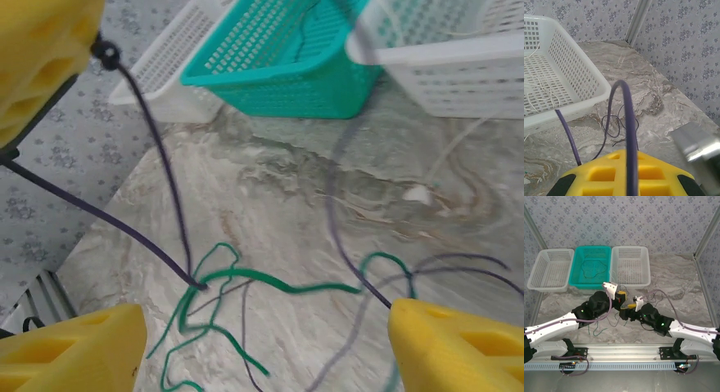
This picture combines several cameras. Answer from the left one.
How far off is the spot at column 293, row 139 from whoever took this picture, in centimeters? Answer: By my estimate, the spot at column 293, row 139 is 39.6 cm from the camera.
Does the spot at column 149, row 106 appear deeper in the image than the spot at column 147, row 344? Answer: Yes
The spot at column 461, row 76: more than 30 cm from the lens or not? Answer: No
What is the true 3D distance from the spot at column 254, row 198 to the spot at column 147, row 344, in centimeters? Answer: The straight-line distance between the spot at column 254, row 198 and the spot at column 147, row 344 is 19.7 cm.
